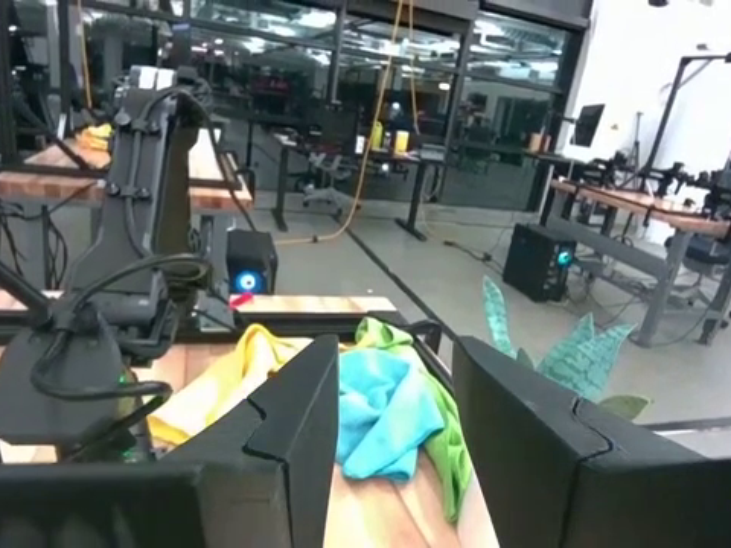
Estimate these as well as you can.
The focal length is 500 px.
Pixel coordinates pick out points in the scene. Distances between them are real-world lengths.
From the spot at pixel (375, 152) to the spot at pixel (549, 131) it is 1.79 meters.
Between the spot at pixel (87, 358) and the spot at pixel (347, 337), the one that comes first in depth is the spot at pixel (87, 358).
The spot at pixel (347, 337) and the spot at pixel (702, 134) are 4.41 meters apart.
